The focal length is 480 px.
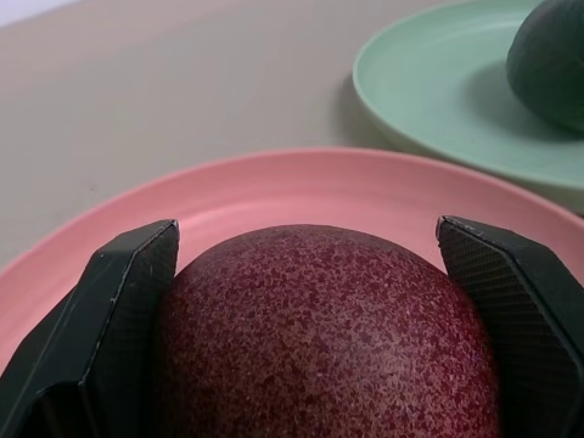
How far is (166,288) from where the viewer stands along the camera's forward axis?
9.1 cm

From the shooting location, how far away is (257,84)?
0.275 meters

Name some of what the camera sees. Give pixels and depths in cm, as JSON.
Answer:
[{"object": "reddish-purple fruit", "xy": [327, 349], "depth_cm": 6.8}]

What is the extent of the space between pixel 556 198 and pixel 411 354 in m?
0.113

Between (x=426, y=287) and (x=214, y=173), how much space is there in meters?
0.119

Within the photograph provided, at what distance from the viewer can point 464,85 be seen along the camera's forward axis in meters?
0.239

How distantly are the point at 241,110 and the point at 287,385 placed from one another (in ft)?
0.675

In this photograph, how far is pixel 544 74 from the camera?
18.2cm

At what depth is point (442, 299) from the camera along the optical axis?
0.079 m

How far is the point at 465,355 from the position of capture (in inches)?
2.92

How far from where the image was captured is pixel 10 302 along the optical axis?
0.146 meters

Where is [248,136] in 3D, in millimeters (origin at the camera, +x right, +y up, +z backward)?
(-21, 40, -231)

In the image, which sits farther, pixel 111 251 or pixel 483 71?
pixel 483 71

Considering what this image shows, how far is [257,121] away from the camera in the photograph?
24.2cm

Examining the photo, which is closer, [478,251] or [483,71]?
[478,251]

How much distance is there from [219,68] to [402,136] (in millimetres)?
162

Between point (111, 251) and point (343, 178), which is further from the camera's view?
point (343, 178)

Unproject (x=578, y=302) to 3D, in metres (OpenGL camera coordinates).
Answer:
(0.040, -0.012, -0.069)
